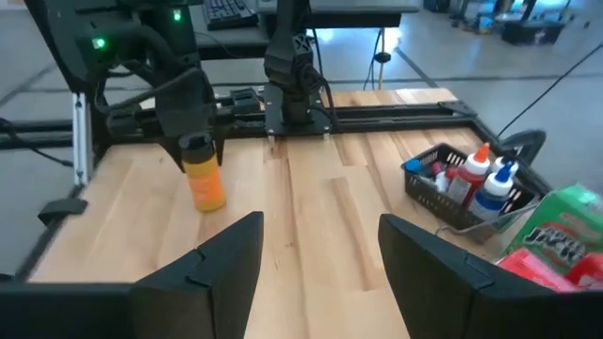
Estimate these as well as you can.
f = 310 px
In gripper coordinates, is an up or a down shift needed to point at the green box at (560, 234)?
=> down
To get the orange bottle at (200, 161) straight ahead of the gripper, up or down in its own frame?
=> down
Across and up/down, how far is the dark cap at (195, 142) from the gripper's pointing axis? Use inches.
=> left: 5.7 inches; down: 1.9 inches
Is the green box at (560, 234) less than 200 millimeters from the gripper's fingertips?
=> no
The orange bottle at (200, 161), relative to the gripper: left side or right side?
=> left
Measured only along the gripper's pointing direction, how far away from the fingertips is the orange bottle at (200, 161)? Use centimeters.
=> about 28.1 centimeters
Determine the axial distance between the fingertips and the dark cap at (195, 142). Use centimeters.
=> about 28.2 centimeters
